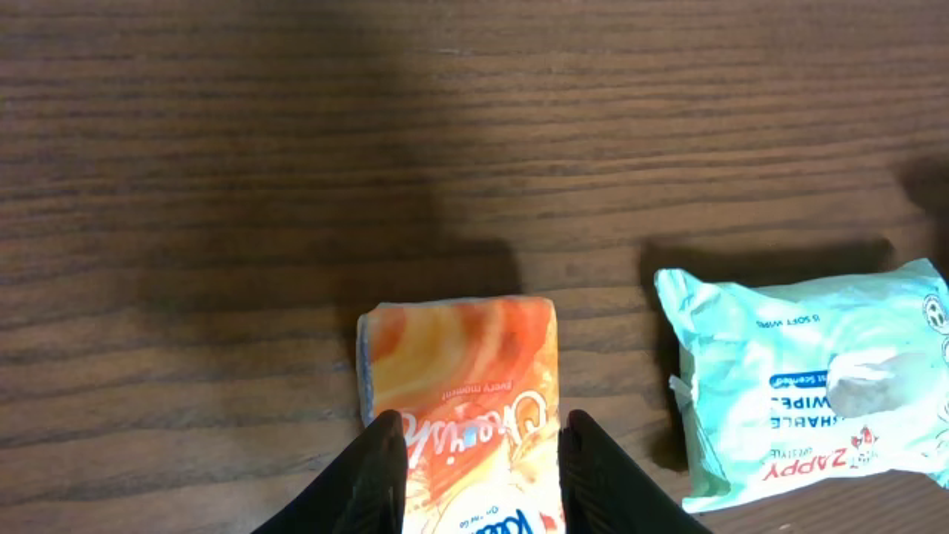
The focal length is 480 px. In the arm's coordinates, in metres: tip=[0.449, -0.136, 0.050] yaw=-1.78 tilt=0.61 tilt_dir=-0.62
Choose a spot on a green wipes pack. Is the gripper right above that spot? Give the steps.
Green wipes pack: pixel (811, 386)
Going straight down, the gripper lands at: (446, 412)
Offset right in the image ~ 0.113 m
Offset up in the image ~ 0.003 m
Image right, in the arm's axes = (cos(yaw), sin(yaw)) = (cos(-1.78), sin(-1.78)) = (-0.208, -0.978)
Image up, in the arm's axes = (-sin(yaw), cos(yaw)) = (0.978, -0.208)
Move = offset right * image right + offset up * image up = 0.113 * (-0.208, -0.978) + 0.003 * (0.978, -0.208) = (-0.021, -0.111) m
New position = tip + move = (0.449, -0.136) + (-0.021, -0.111) = (0.428, -0.247) m
Length of the move = sqrt((-0.021)**2 + (-0.111)**2) = 0.113 m
Lined up (within 0.02 m)? 0.113 >= 0.02, so no
